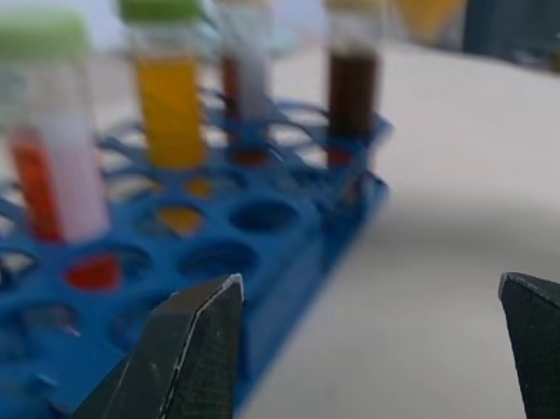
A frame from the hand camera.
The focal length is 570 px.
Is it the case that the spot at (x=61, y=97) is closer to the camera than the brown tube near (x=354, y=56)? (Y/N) Y
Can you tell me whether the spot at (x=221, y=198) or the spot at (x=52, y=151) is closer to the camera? The spot at (x=52, y=151) is nearer.
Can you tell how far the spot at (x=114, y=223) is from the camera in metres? About 0.22 metres.
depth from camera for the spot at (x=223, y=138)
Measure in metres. It's roughly 0.30 metres from the lens.
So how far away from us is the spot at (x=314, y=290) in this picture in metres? I'd say 0.24 metres.
